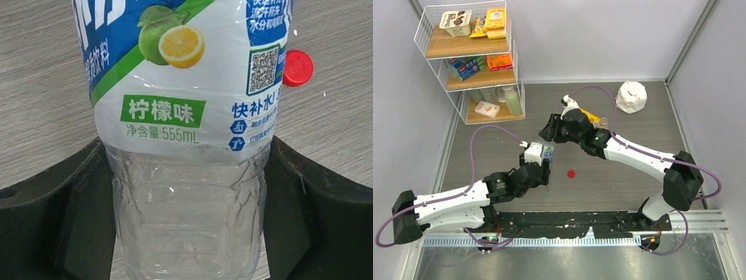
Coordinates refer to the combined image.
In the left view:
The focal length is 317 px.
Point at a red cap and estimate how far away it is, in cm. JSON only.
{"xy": [297, 68], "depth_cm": 27.4}
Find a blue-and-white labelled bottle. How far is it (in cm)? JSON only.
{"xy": [180, 24], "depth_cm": 7.9}
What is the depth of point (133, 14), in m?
0.079
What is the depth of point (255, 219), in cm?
11.2
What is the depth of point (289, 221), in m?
0.087
